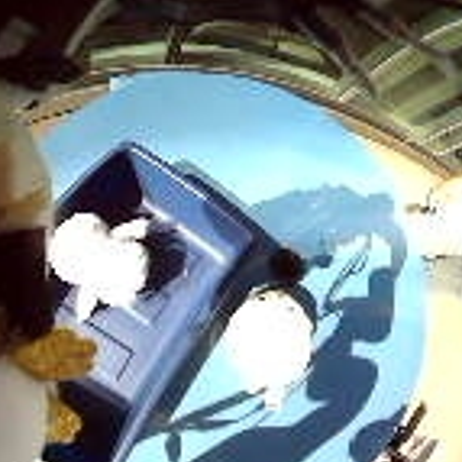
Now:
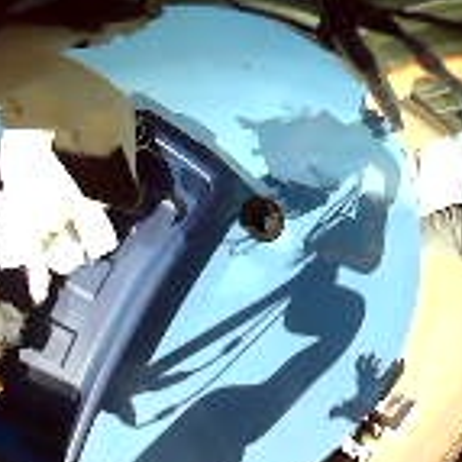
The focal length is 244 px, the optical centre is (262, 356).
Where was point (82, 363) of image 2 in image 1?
[135, 379]
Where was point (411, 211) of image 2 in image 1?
[414, 255]
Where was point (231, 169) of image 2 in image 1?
[258, 225]
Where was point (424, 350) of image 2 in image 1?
[444, 392]
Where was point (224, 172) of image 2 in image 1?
[252, 227]
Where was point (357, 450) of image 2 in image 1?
out of view
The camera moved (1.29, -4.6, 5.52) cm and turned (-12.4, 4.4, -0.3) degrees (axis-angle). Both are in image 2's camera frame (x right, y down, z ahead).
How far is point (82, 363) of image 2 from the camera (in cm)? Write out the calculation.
Match in image 1: (135, 379)
Lens distortion: too large to triangulate
Depth by eye ≈ 26.4 cm
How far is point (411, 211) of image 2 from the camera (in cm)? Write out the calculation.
Match in image 1: (414, 255)
Lens distortion: too large to triangulate
Depth by eye ≈ 54.6 cm
